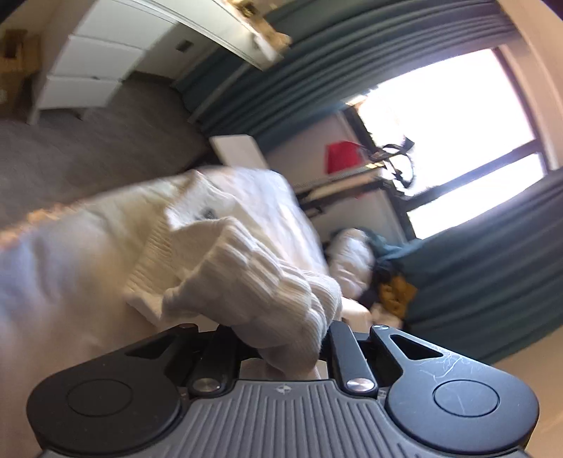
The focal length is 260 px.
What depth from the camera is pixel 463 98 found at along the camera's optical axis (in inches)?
52.81

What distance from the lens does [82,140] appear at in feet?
2.703

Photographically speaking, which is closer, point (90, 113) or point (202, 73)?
point (90, 113)

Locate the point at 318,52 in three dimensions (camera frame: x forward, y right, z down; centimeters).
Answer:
(133.1, 22.1, -122.0)

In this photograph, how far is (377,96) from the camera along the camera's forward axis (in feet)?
4.991

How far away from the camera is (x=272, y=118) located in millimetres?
1546

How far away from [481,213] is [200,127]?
1.986 metres

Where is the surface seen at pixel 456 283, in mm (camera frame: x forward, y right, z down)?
(1560, 1234, 279)

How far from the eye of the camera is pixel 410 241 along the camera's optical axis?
1.667 meters

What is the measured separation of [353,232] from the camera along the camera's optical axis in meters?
1.398

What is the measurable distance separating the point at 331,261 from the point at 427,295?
941 millimetres

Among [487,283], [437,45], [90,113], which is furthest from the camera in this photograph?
[487,283]

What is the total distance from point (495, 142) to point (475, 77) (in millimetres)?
521

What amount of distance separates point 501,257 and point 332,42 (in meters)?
1.857

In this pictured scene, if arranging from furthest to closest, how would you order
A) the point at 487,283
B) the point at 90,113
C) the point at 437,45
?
the point at 487,283 → the point at 437,45 → the point at 90,113

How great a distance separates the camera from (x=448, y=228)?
1.388 meters

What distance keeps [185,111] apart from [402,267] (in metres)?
1.790

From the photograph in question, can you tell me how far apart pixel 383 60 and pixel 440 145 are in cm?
72.2

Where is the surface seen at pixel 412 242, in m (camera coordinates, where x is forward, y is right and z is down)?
(1.656, 0.885, -0.016)

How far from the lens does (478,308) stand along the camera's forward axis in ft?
5.032

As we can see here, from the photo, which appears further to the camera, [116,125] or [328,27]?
[328,27]

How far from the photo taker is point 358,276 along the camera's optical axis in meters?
1.256

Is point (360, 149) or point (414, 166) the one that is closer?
point (414, 166)
